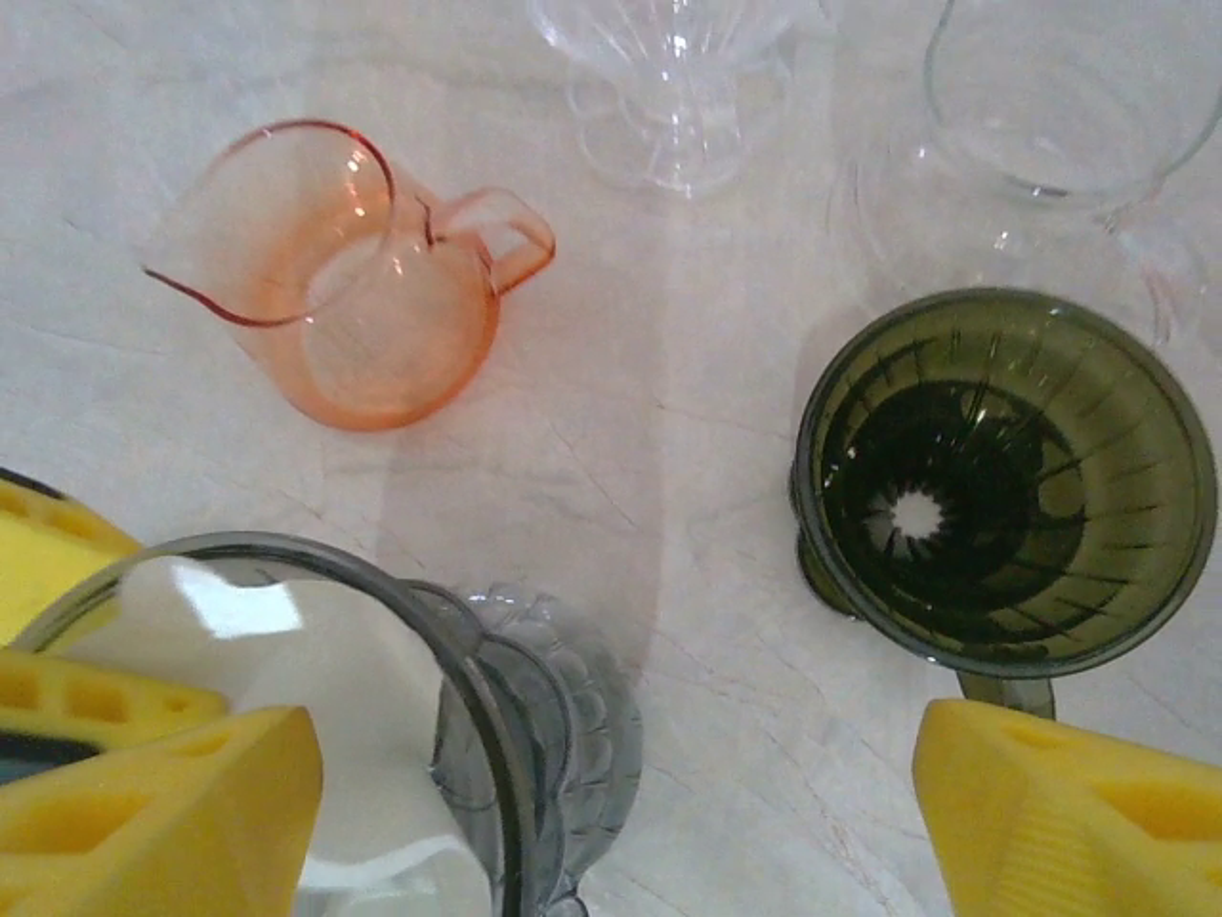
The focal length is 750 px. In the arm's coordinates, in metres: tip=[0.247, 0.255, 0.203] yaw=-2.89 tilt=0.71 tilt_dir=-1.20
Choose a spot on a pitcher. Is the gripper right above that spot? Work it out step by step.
Pitcher: pixel (277, 224)
Where the gripper would land: (667, 682)
Gap right in the image ≈ -0.154 m
Gap up in the image ≈ 0.182 m
Image right, in the arm's axes = (cos(yaw), sin(yaw)) = (cos(-2.89), sin(-2.89)) = (-0.969, -0.249)
Image up, in the arm's axes = (-sin(yaw), cos(yaw)) = (0.249, -0.969)
Move = gap right · image right + gap up · image up = -0.154 · (-0.969, -0.249) + 0.182 · (0.249, -0.969) = (0.195, -0.138) m
Goal = tip + move = (0.247, 0.255) + (0.195, -0.138) = (0.442, 0.117) m
Length of the move = √(0.195² + (-0.138)²) = 0.239 m
Lined up (within 0.02 m)? 0.239 ≥ 0.02, so no
